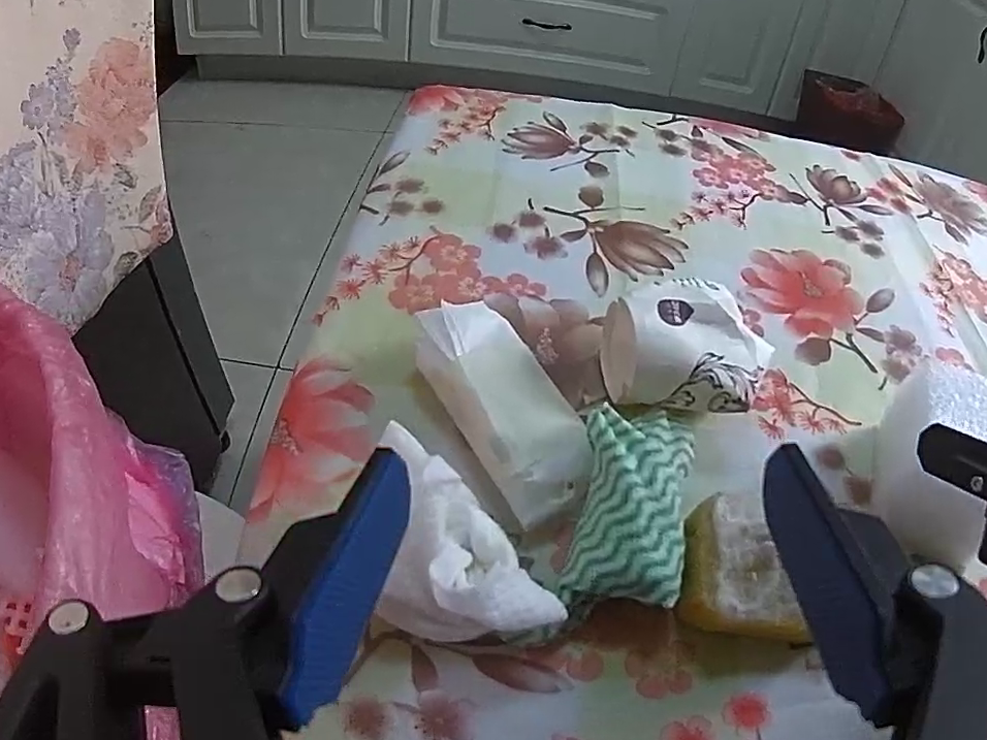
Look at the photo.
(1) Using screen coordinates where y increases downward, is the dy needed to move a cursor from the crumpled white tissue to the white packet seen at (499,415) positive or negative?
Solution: negative
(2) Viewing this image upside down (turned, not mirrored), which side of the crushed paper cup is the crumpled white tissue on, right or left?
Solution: right
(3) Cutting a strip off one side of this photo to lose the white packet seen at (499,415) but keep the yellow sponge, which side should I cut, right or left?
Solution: left
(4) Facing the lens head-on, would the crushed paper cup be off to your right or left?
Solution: left
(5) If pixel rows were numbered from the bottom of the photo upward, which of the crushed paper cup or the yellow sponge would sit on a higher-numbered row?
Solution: the crushed paper cup
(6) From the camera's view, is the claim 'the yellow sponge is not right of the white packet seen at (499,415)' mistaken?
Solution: yes
